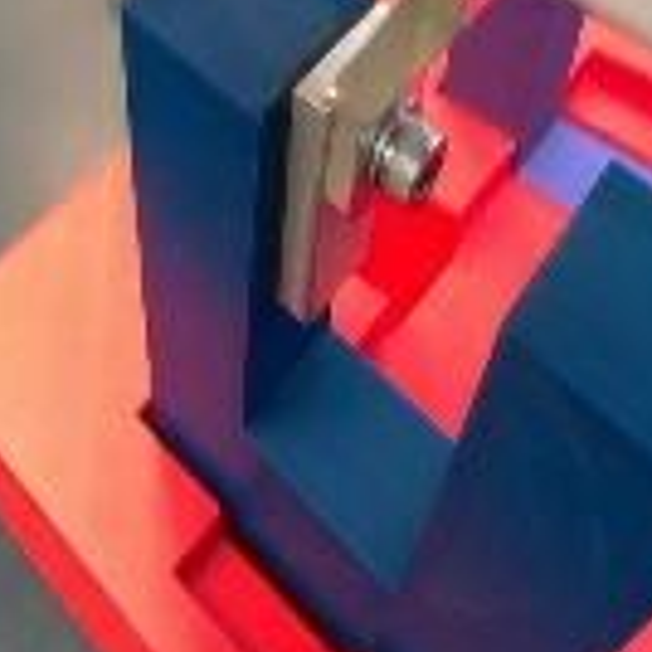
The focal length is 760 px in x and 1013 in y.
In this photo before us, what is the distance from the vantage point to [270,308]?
153mm

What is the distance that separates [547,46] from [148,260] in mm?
136

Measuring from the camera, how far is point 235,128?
0.123m

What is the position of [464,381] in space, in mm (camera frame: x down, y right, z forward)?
(12, 37, 217)

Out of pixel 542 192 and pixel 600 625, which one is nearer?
pixel 600 625

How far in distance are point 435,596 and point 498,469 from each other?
0.117 ft

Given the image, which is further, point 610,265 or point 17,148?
point 17,148

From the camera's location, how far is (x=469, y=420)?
11.7 centimetres

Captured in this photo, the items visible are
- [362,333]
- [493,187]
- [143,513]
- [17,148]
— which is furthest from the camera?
[17,148]

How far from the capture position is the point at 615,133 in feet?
0.908

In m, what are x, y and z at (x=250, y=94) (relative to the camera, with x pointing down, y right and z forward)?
(-0.027, -0.012, 0.120)

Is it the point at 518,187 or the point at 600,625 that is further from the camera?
the point at 518,187

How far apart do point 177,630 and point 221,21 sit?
0.098m

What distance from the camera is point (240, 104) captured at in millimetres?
120

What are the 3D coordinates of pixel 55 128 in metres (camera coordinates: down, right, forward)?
(-0.067, -0.122, 0.330)

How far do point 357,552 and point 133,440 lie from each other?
0.063 metres

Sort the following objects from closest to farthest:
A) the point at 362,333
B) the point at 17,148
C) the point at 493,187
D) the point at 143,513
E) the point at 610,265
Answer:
the point at 610,265 < the point at 143,513 < the point at 362,333 < the point at 493,187 < the point at 17,148

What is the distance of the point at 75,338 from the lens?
0.668 ft

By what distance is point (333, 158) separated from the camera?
12.3 cm

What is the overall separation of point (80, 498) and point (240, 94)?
0.096 meters

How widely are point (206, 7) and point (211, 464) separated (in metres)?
0.087

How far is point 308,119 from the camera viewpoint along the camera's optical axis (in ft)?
0.396

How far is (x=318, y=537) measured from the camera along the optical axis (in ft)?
0.551
